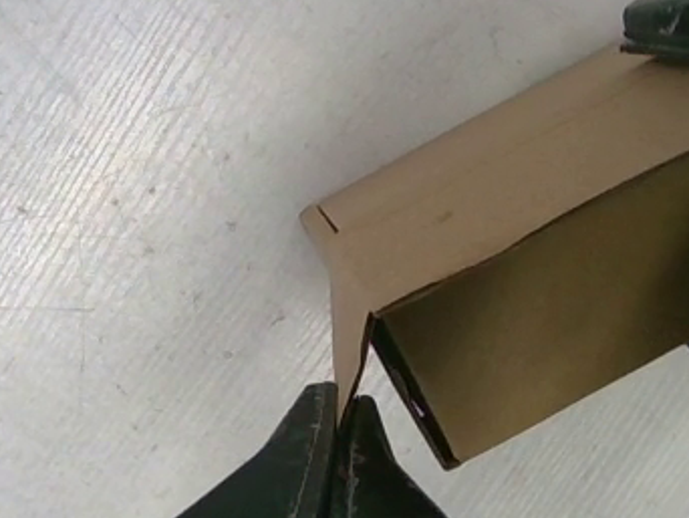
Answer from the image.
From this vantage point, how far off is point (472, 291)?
13.5 cm
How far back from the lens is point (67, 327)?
23.6 cm
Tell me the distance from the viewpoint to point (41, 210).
23.0 cm
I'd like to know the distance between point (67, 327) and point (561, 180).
15.5 cm
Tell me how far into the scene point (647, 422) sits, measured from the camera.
26.7 cm
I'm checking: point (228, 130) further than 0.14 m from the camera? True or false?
true
